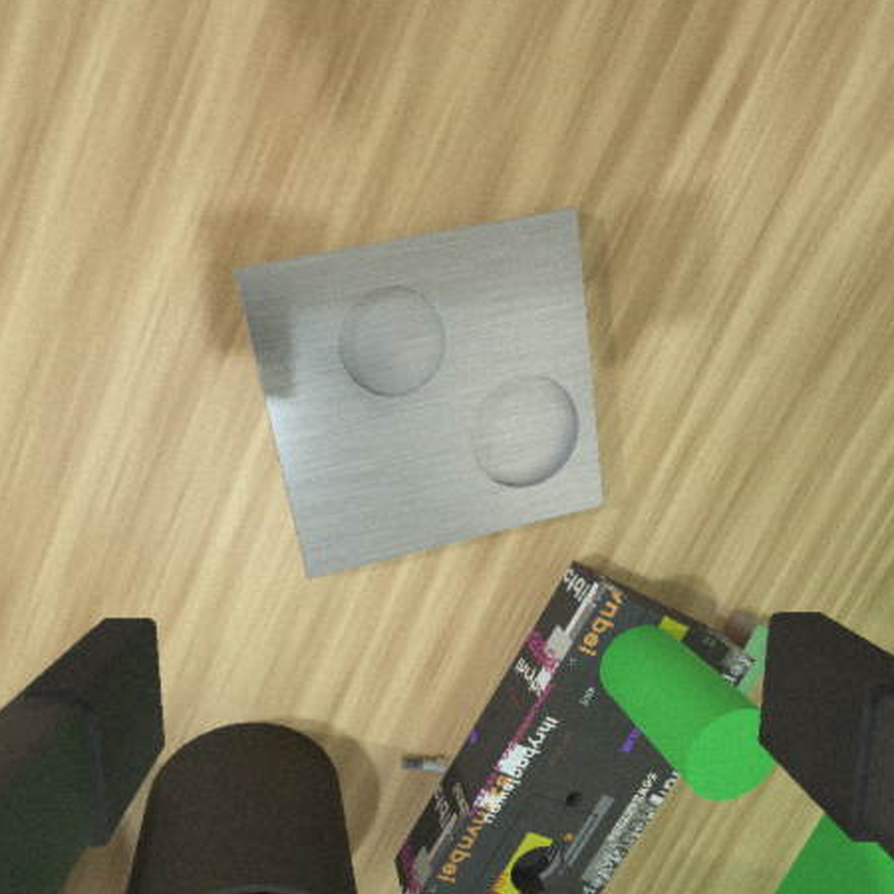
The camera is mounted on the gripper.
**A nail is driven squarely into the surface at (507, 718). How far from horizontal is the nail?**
0°

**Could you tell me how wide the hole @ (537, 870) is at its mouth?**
3 centimetres

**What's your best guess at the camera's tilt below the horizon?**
69°

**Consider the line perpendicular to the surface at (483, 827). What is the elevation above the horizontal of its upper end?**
90°

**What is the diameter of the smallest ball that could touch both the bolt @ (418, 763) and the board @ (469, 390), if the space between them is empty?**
10 centimetres

